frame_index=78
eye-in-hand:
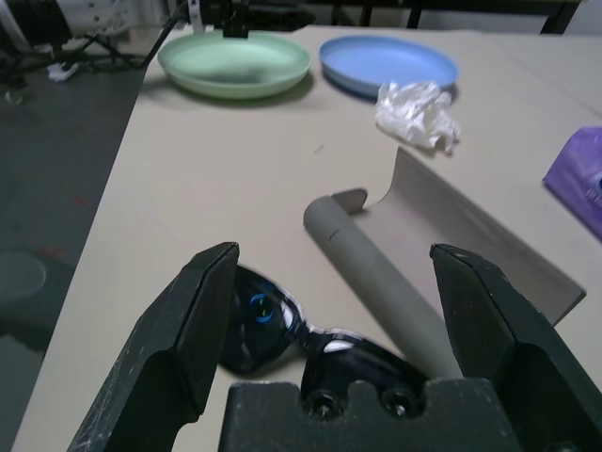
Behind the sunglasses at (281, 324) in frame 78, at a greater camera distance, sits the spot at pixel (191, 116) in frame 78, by 0.184 metres.
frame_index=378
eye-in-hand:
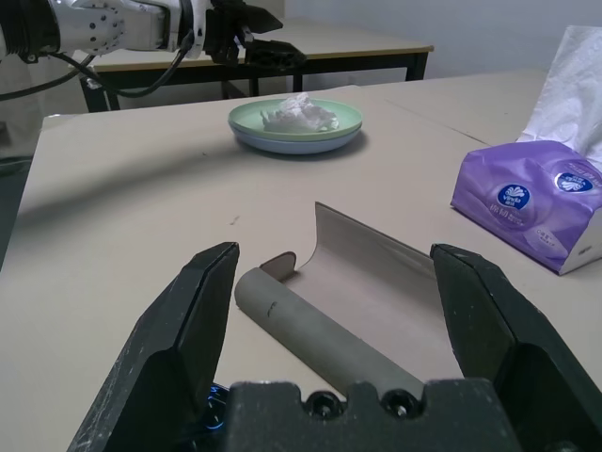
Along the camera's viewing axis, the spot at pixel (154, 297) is 0.262 metres out.
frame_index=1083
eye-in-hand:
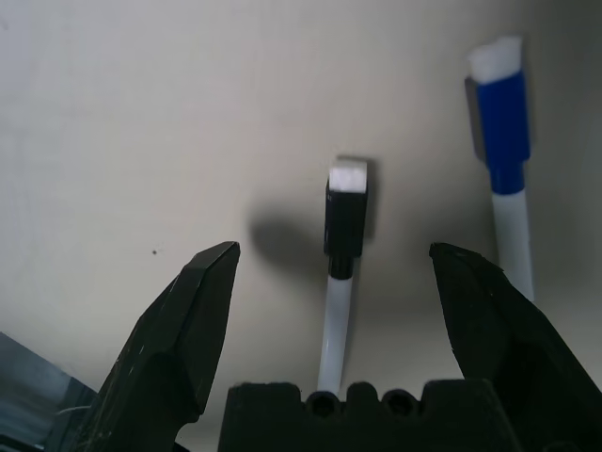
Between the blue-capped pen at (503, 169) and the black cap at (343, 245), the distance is 0.051 metres.
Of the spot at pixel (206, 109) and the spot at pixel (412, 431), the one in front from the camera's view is the spot at pixel (412, 431).
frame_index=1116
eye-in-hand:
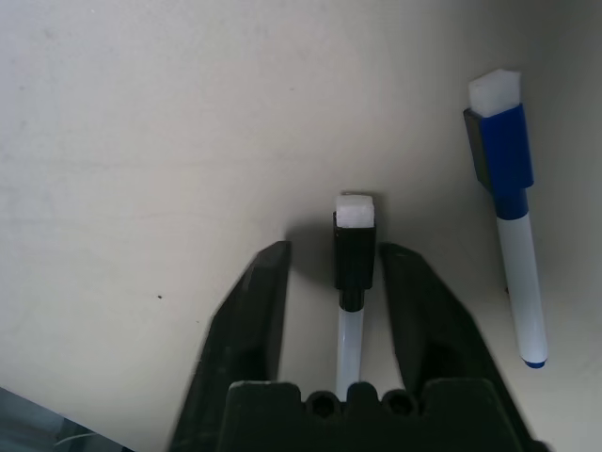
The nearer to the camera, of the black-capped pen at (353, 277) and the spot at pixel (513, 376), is the black-capped pen at (353, 277).
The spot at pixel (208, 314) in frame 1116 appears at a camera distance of 0.148 metres.
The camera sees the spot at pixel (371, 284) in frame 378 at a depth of 0.277 metres.
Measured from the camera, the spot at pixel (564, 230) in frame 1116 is 0.120 metres away.
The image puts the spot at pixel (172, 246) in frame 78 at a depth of 0.257 metres.
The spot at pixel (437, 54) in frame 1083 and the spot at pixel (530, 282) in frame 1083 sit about 0.081 metres from each other.
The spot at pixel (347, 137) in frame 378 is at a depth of 0.483 metres.
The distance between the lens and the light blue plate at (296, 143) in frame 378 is 0.458 metres.
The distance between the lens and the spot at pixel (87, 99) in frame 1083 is 0.116 metres.
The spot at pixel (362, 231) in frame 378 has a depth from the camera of 0.266 metres.
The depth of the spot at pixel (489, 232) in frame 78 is 0.242 metres.
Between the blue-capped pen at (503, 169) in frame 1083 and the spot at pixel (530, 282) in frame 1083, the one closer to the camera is the blue-capped pen at (503, 169) in frame 1083.
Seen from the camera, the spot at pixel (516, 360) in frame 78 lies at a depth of 0.079 metres.
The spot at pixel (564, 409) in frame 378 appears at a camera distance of 0.068 metres.
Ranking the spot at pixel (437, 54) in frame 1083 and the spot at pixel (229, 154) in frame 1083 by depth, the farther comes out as the spot at pixel (229, 154) in frame 1083.
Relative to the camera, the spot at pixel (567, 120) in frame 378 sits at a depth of 0.316 metres.
